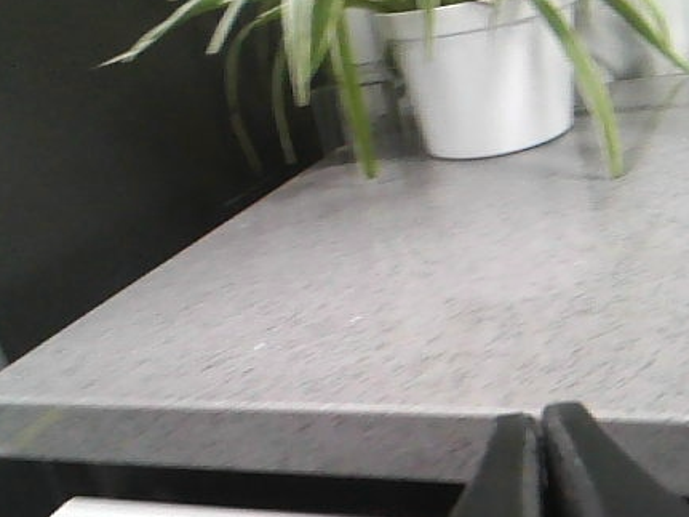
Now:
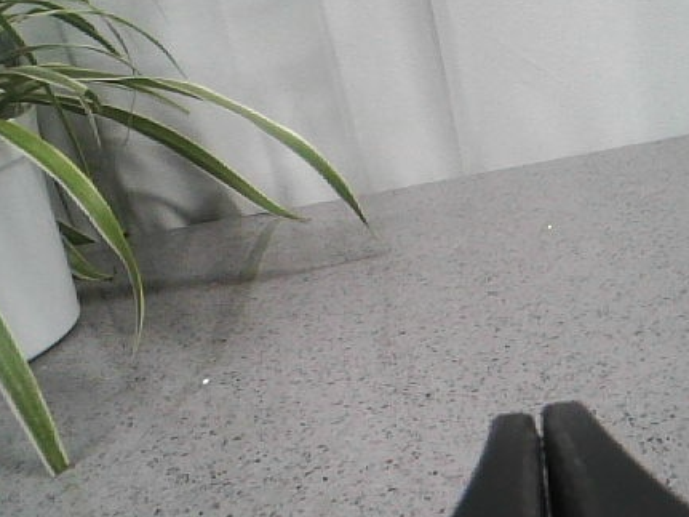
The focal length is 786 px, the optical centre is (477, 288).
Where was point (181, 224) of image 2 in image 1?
[612, 80]
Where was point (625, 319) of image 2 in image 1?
out of view
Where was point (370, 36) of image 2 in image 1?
out of view
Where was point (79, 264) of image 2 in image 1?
hidden
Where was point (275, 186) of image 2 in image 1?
[687, 54]
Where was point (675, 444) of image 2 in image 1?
out of view
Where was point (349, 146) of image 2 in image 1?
out of view
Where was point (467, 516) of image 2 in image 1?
on the gripper
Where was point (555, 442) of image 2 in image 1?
on the gripper
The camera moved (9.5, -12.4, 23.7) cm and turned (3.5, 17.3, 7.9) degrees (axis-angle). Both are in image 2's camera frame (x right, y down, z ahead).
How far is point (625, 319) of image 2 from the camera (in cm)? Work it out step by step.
Match in image 1: out of view, so can't triangulate
Depth by eye ≈ 37.1 cm
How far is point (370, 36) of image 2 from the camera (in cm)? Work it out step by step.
Match in image 1: out of view, so can't triangulate
Depth by eye ≈ 59.2 cm
